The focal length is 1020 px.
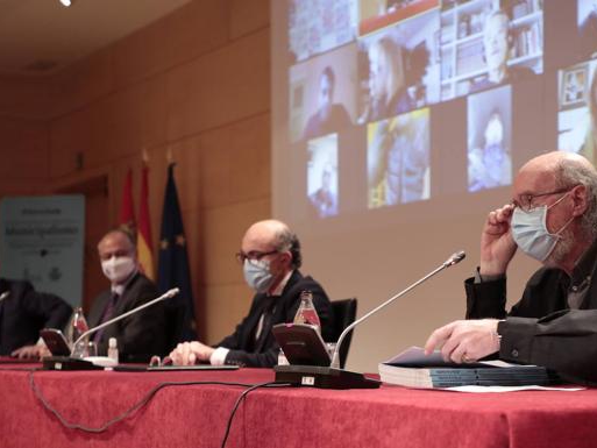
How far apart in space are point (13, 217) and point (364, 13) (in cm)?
409

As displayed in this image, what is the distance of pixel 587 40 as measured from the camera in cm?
397

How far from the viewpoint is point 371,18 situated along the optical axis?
514cm

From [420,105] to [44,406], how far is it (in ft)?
8.58

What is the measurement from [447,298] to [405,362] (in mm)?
2716

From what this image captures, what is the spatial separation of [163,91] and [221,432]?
19.4 feet

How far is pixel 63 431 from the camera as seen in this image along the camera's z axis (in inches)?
105

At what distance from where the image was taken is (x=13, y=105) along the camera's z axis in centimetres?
928

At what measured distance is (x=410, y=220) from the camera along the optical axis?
4884mm

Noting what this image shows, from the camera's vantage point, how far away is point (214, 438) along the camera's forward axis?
2.03m

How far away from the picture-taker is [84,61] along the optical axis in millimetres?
8775

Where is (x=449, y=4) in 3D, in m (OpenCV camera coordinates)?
(0.68, -0.99, 4.61)

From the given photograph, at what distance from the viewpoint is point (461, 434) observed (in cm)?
143

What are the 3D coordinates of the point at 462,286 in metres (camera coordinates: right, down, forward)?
(0.74, 0.28, 4.62)

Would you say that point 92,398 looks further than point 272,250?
No

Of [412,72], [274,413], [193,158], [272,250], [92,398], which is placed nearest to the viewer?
[274,413]

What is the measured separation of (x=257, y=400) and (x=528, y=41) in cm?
276

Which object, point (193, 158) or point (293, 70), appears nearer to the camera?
point (293, 70)

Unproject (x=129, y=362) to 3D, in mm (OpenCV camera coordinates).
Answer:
(-701, 575, 4246)

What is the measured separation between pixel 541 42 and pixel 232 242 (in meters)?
3.19

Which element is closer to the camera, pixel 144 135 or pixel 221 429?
pixel 221 429

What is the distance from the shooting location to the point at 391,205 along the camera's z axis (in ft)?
16.4

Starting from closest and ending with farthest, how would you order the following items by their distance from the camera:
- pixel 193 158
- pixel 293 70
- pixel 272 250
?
pixel 272 250 → pixel 293 70 → pixel 193 158
